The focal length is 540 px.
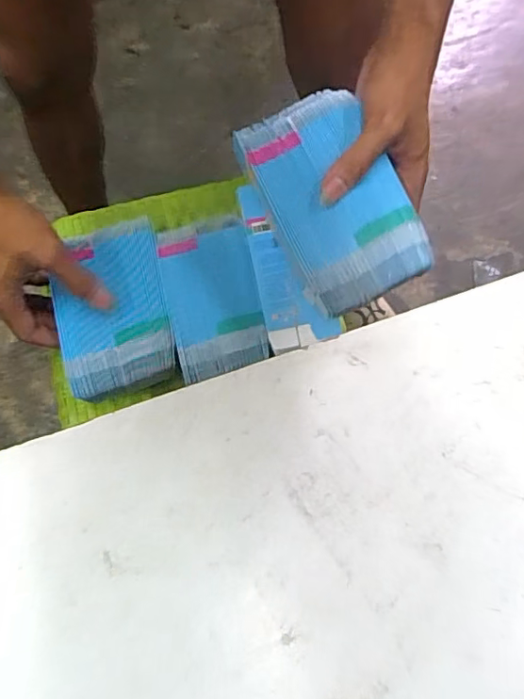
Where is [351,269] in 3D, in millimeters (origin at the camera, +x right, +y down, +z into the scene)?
(62, -56, 378)

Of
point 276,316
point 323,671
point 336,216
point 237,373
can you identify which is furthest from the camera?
point 276,316

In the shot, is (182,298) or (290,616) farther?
(182,298)

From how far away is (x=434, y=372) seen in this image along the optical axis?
29.5 cm

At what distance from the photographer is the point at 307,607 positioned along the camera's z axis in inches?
10.17

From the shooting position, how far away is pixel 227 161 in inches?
49.47

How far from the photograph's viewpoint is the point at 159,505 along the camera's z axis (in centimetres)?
27.5

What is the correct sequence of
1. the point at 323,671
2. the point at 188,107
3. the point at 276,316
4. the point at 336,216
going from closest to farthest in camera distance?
the point at 323,671
the point at 336,216
the point at 276,316
the point at 188,107

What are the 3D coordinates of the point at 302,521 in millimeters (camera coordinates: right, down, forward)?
(20, 86, 271)

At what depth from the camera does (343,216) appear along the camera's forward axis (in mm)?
379

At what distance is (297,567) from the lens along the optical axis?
264mm

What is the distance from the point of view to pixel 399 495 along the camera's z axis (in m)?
0.275

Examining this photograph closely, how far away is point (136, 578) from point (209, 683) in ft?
0.191

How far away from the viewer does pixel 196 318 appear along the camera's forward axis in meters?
0.468

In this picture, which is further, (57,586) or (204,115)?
(204,115)

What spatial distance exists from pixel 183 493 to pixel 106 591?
0.058m

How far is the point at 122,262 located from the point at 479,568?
0.364 metres

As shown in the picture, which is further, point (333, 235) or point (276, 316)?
point (276, 316)

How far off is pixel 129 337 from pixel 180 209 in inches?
6.69

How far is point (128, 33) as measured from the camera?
3.923ft

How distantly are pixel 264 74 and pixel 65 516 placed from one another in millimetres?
1340

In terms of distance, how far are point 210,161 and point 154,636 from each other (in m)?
1.143

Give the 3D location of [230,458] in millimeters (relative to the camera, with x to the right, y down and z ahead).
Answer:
(-16, 57, 282)
